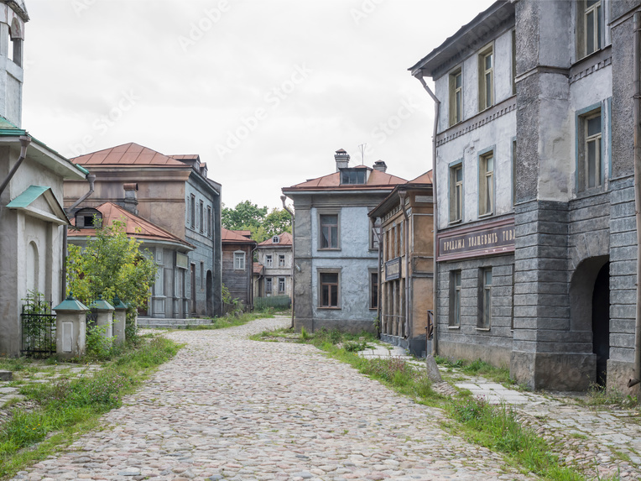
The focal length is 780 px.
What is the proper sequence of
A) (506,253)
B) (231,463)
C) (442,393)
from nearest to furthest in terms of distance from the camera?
(231,463)
(442,393)
(506,253)

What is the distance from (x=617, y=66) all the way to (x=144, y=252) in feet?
82.9

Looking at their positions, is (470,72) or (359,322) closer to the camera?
(470,72)

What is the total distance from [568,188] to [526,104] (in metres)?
1.75

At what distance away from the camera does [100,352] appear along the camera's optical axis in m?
17.2

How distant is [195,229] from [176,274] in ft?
17.0

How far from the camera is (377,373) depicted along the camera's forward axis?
52.7 feet

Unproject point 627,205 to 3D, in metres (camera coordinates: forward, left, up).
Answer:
(12.09, -4.74, 0.54)

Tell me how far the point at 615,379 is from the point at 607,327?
9.82 ft

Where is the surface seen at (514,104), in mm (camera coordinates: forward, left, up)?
(16827, -4170, 2918)

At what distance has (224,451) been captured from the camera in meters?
7.77

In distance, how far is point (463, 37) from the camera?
61.5ft

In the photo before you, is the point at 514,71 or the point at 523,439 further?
the point at 514,71

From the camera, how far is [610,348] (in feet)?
40.8

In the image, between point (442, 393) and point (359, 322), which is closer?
point (442, 393)

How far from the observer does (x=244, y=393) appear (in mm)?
12730

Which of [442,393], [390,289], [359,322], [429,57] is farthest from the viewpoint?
[359,322]

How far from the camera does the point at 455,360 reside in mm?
19412

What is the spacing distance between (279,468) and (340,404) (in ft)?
15.6

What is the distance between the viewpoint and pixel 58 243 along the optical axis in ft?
63.4

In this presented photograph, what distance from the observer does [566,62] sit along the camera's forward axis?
570 inches

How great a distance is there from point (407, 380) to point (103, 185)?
93.0 ft

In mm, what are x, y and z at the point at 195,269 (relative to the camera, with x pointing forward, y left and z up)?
(43896, 7010, -1605)
